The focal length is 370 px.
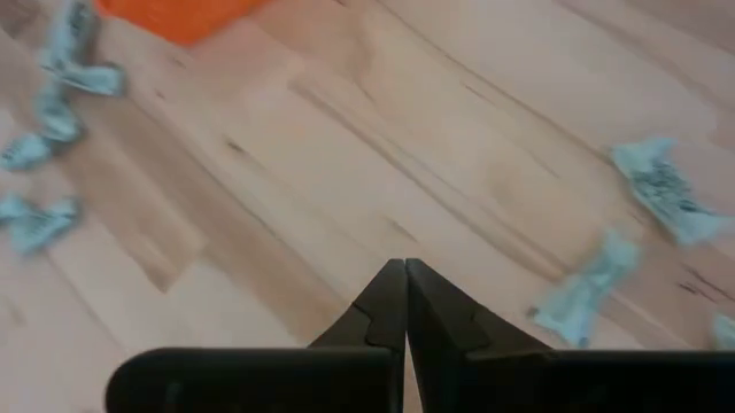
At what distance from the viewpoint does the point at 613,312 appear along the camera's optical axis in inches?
7.18

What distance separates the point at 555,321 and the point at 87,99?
1.145ft

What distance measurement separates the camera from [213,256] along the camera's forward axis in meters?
0.236

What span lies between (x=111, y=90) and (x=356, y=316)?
0.293 m

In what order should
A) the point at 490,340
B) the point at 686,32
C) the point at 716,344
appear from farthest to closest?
the point at 686,32 > the point at 716,344 > the point at 490,340

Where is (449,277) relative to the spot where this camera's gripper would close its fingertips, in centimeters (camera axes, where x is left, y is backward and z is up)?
(-3.3, -9.3, -1.8)

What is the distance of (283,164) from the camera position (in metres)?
0.235

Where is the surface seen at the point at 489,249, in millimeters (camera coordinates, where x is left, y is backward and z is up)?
(-65, -200, -21)

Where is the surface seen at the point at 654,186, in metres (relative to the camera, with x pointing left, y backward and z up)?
(-0.139, -0.181, 0.012)

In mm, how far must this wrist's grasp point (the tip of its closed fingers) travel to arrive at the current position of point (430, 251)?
101

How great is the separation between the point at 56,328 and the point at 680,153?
0.393 meters

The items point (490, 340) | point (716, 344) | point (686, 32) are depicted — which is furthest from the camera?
point (686, 32)

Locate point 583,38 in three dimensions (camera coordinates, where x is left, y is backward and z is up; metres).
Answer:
(-0.120, -0.207, 0.096)

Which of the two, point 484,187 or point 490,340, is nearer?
point 490,340

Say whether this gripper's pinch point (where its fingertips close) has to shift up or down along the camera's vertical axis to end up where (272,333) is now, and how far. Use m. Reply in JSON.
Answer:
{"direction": "down", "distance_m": 0.054}

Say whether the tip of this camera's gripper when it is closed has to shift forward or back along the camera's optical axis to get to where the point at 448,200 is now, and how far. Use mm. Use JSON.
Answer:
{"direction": "forward", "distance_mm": 100}

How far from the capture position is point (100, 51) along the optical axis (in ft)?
0.939

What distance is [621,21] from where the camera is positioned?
0.204m

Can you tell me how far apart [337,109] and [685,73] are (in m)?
0.189

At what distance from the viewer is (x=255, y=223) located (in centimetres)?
23.3

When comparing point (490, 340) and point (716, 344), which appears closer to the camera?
point (490, 340)

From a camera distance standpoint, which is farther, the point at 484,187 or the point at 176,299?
the point at 176,299

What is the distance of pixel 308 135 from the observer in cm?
23.5

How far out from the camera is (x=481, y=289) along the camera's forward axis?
19.8 centimetres

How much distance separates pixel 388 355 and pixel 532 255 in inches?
7.08

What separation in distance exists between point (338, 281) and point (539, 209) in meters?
0.117

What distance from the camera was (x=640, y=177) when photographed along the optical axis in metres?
0.183
